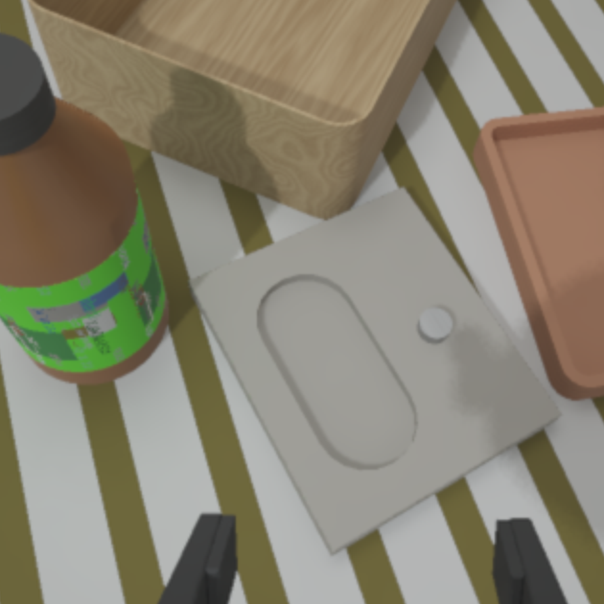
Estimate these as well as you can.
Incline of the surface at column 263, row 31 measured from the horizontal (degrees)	0
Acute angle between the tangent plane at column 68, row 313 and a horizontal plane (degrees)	90
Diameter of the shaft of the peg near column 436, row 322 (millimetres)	14
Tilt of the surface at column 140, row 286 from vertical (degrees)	0
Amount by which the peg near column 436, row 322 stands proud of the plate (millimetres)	6
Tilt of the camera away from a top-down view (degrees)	26
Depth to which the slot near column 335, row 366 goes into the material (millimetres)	6
